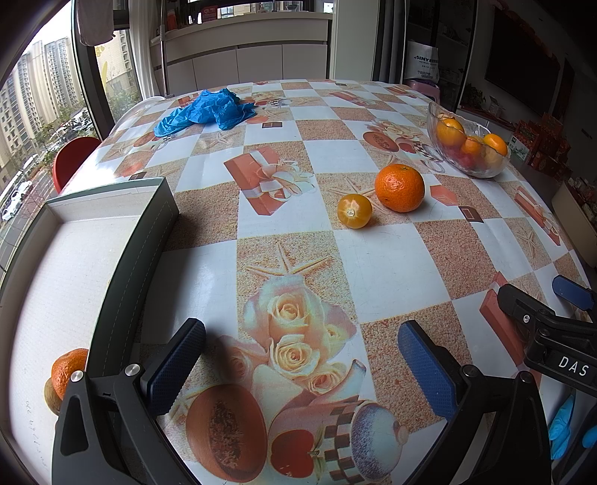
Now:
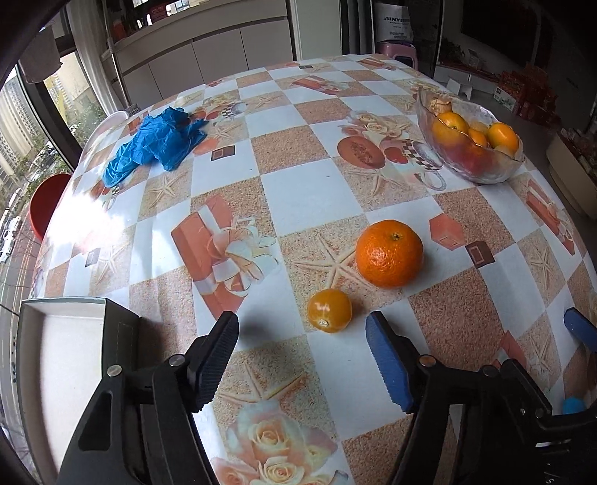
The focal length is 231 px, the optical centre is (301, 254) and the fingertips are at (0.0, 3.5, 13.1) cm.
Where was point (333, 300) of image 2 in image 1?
[358, 199]
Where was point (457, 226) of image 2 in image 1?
[452, 194]
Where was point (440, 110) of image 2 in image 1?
[445, 118]
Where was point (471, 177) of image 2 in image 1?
[466, 170]
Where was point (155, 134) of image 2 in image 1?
[215, 102]
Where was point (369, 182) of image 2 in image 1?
[385, 157]
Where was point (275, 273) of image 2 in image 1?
[311, 192]
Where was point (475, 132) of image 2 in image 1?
[471, 139]
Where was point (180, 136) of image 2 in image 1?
[236, 108]
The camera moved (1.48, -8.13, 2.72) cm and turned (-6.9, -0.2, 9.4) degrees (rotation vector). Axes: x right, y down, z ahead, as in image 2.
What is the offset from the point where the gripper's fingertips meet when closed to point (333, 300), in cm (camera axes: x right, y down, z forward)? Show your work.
Match in image 1: (358, 199)
Lens distortion: small
Corrected for the turn = (358, 199) rotated by (6.9, 0.2, -9.4) degrees = (349, 159)
Disparity in y = 159 - 300 = -141 px
Pixels from centre = 159 - 254 = -95 px
Depth = (focal length · move down - pixels from centre · move ahead) / disparity = (231 · (-8.13) - (-95) · 2.72) / (-141) = (-1878.03 - (-258.4)) / (-141) = -1619.63 / (-141) = 11.5 cm
Right of the camera = (x - centre x) · depth / focal length = (333 - 301) · 11.5 / 231 = 1.6 cm
Down from the camera = (y - centre y) · depth / focal length = (300 - 254) · 11.5 / 231 = 2.3 cm
From the fingertips = (right, down, depth) - fingertips = (1.6, 2.3, 11.5) - (0.0, 3.5, 13.1) = (1.6, -1.2, -1.6) cm
Would the fingertips close on that exact spot? maybe
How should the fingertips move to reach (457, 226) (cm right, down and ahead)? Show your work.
Match in image 1: (452, 194)
Lens distortion: too large to triangulate
Depth ≈ 14.5 cm
Right of the camera ≈ 11.9 cm
Down from the camera ≈ -2.2 cm
From the fingertips = (right, down, depth) - fingertips = (11.9, -2.2, 14.5) - (0.0, 3.5, 13.1) = (11.9, -5.7, 1.4) cm
Would the fingertips close on that exact spot? no
